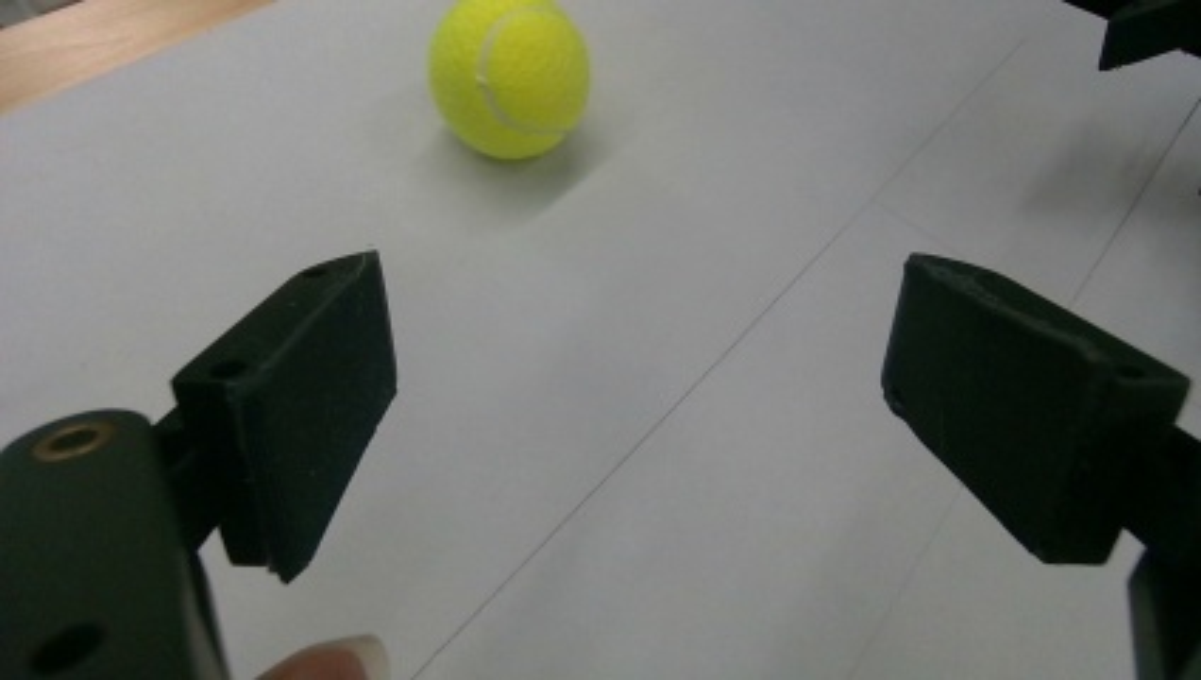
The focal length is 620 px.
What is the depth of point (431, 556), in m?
0.187
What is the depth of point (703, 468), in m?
0.210
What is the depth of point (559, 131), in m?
0.251
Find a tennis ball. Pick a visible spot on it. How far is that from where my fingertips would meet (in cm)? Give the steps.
Where the fingertips would meet: pixel (627, 313), depth ≈ 10.8 cm
Tennis ball: pixel (505, 46), depth ≈ 22.5 cm
Forward = object depth - fingertip depth = 22.5 - 10.8 = 11.7 cm
Right of the fingertips ≈ -4.0 cm
Down from the fingertips ≈ -10.3 cm
Straight-line distance = √(forward² + right² + down²) = √(11.7² + (-4.0)² + (-10.3)²) = 16.1 cm
